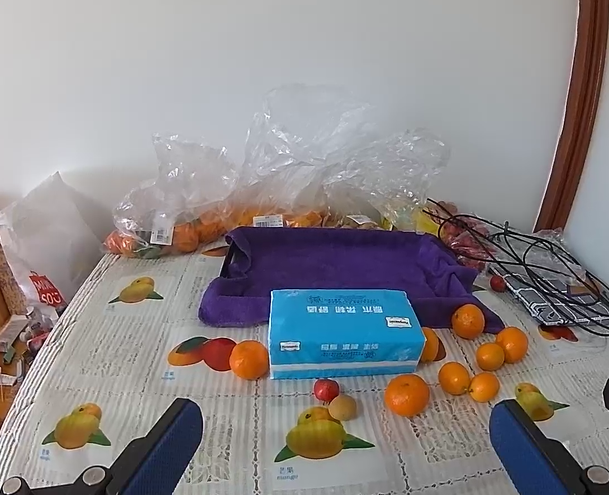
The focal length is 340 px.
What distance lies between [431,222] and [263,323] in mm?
377

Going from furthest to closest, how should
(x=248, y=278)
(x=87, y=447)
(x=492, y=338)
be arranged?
(x=248, y=278)
(x=492, y=338)
(x=87, y=447)

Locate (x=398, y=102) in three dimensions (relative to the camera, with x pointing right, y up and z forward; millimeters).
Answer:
(171, 288, 612)

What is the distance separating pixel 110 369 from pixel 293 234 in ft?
1.16

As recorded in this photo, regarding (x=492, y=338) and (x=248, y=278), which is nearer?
(x=492, y=338)

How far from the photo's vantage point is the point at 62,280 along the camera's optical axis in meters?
0.55

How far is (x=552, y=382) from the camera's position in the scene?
12.41 inches

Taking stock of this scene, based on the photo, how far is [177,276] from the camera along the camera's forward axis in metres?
0.50

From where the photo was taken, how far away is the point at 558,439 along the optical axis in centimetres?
23.8

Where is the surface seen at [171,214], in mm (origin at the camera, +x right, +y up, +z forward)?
(-207, 57, 508)

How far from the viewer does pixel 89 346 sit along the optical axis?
0.36 m

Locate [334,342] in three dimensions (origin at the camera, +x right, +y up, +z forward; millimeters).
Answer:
(28, -88, 311)

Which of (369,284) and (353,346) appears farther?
(369,284)

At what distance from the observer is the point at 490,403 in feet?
0.98

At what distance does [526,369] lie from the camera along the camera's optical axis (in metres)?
0.34

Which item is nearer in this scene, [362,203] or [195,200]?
[195,200]

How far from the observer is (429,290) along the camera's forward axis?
1.553ft

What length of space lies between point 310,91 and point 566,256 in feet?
2.02

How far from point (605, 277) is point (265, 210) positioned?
711mm

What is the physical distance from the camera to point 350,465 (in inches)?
9.50

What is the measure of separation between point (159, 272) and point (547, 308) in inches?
23.68

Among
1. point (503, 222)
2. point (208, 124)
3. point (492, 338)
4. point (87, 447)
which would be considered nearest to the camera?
point (87, 447)

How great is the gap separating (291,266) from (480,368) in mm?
309
